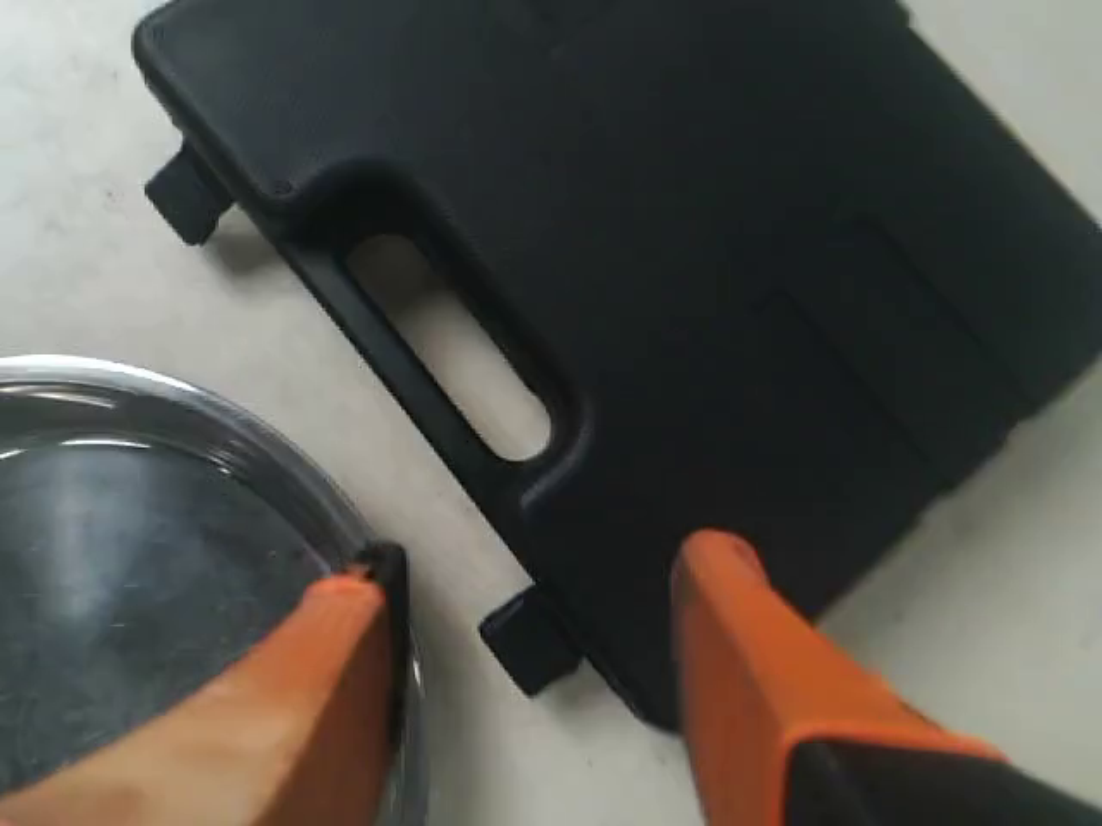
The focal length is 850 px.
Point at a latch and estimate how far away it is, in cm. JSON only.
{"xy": [532, 641], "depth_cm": 26.1}
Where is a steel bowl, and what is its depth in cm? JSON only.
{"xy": [157, 585], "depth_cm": 28.4}
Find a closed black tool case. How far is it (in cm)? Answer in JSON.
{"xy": [722, 257], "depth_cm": 25.9}
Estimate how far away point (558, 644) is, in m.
0.264
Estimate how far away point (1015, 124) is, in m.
0.335
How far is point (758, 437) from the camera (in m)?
0.249
